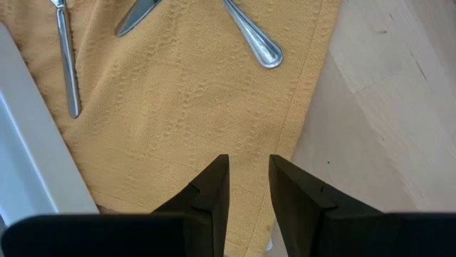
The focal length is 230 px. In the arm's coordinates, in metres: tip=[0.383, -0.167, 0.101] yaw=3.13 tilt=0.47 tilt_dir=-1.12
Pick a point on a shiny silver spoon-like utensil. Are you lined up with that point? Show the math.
Shiny silver spoon-like utensil: pixel (265, 48)
Where the gripper would land: (264, 155)
Error right in the picture ≈ 0.003 m
Error up in the picture ≈ 0.093 m
Picture right, in the arm's axes = (cos(yaw), sin(yaw)) = (cos(3.13), sin(3.13)) = (-1.000, 0.012)
Picture up, in the arm's axes = (-sin(yaw), cos(yaw)) = (-0.012, -1.000)
Move = error right × picture right + error up × picture up = 0.003 × (-1.000, 0.012) + 0.093 × (-0.012, -1.000) = (-0.004, -0.093) m
Target = tip + move = (0.383, -0.167) + (-0.004, -0.093) = (0.379, -0.260) m
Length of the move = √((-0.004)² + (-0.093)²) = 0.093 m
Lined up (within 0.02 m)? 0.093 ≥ 0.02, so no
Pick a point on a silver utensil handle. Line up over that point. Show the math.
Silver utensil handle: pixel (73, 102)
Where the gripper would land: (264, 155)
Error right in the picture ≈ -0.192 m
Error up in the picture ≈ 0.053 m
Picture right, in the arm's axes = (cos(yaw), sin(yaw)) = (cos(3.13), sin(3.13)) = (-1.000, 0.012)
Picture up, in the arm's axes = (-sin(yaw), cos(yaw)) = (-0.012, -1.000)
Move = error right × picture right + error up × picture up = -0.192 × (-1.000, 0.012) + 0.053 × (-0.012, -1.000) = (0.191, -0.055) m
Target = tip + move = (0.383, -0.167) + (0.191, -0.055) = (0.574, -0.222) m
Length of the move = √(0.191² + (-0.055)²) = 0.199 m
Lined up before the move (within 0.02 m)? 0.199 ≥ 0.02, so no
